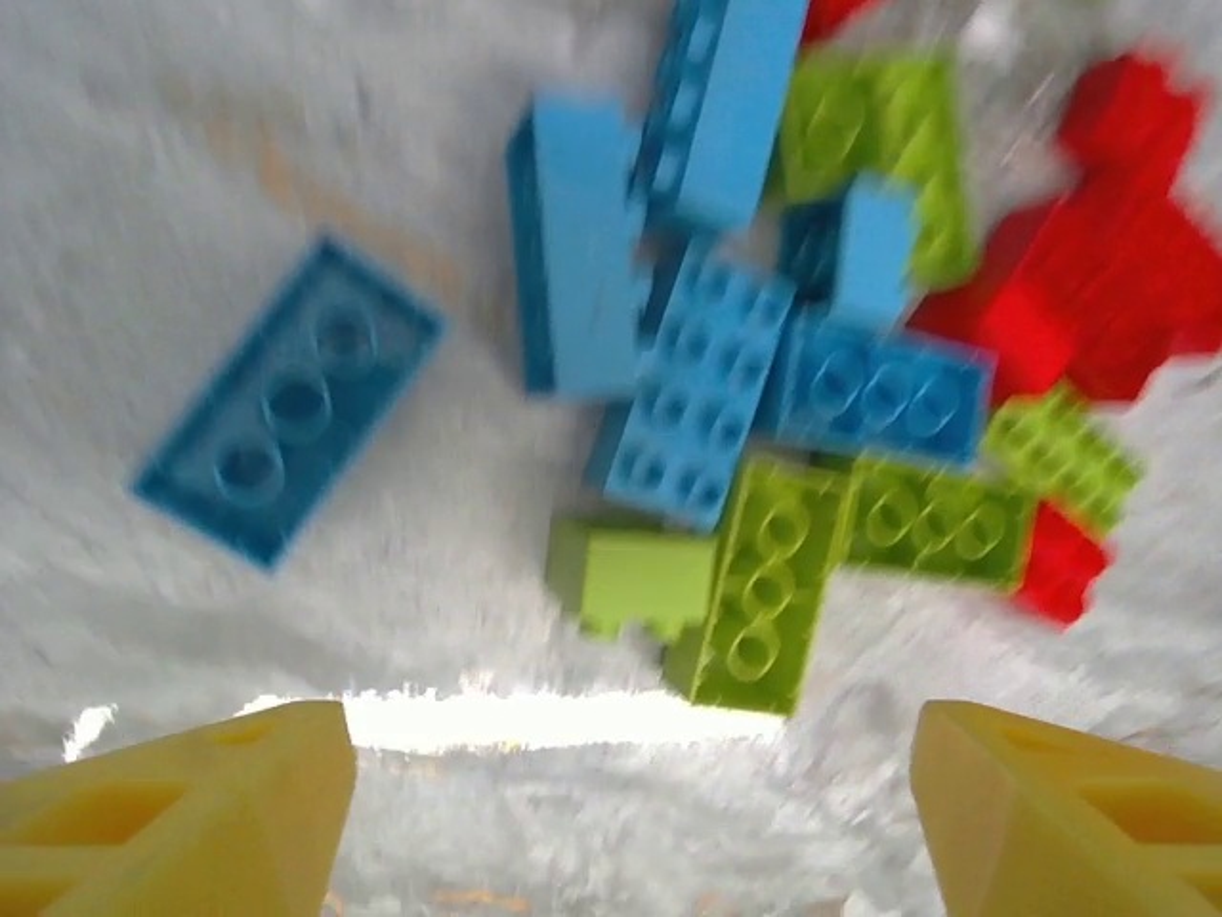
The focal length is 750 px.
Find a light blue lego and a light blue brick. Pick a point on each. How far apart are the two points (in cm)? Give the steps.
Light blue lego: at (583, 291), depth ≈ 16.0 cm
Light blue brick: at (850, 390), depth ≈ 19.6 cm
Difference in the image plane ≈ 7.1 cm
Depth difference = 19.6 - 16.0 = 3.6 cm
Straight-line distance = sqrt(difference in the image plane^2 + depth difference^2) = sqrt(7.1^2 + 3.6^2) = 8.0 cm
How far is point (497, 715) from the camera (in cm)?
19.2
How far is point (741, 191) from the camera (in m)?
0.171
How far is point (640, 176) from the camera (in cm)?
17.5
